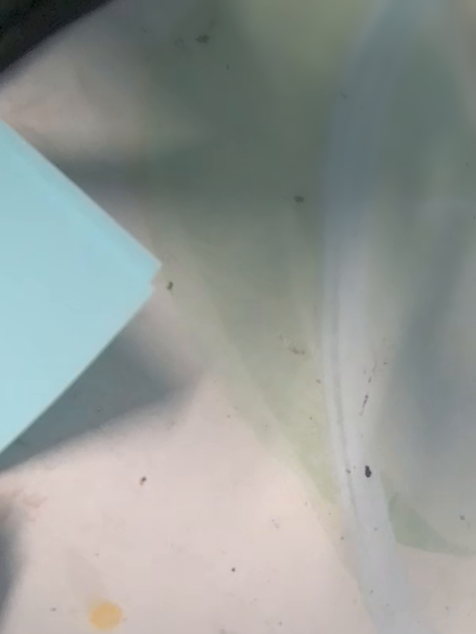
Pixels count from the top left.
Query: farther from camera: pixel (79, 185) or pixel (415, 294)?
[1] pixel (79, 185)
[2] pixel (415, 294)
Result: [2]
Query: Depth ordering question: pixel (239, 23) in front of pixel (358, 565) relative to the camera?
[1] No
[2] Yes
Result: [1]
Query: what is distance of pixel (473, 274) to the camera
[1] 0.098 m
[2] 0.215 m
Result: [2]
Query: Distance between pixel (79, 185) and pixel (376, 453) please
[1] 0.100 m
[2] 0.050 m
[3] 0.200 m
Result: [1]
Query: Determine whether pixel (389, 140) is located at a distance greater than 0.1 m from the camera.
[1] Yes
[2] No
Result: [1]
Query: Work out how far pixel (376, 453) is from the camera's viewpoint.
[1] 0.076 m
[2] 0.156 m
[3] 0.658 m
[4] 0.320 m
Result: [2]
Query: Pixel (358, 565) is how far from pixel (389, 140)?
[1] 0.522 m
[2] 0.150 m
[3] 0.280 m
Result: [2]
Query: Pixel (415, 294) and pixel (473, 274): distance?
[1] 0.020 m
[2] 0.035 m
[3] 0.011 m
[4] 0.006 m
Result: [2]
